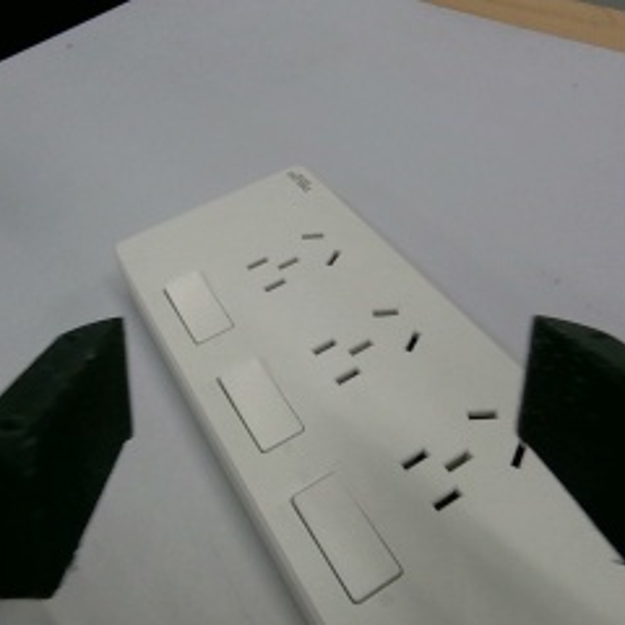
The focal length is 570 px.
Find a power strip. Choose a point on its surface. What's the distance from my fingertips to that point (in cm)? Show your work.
Where the fingertips would meet: at (319, 345), depth ≈ 11.2 cm
Power strip: at (350, 384), depth ≈ 16.3 cm
Forward = object depth − fingertip depth = 16.3 − 11.2 = 5.1 cm
Right of the fingertips ≈ 1.3 cm
Down from the fingertips ≈ 1.4 cm
Distance = √(forward² + right² + down²) = √(5.1² + 1.3² + 1.4²) = 5.4 cm
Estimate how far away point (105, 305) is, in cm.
22.8
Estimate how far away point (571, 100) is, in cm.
28.3
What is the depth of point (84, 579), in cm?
15.9
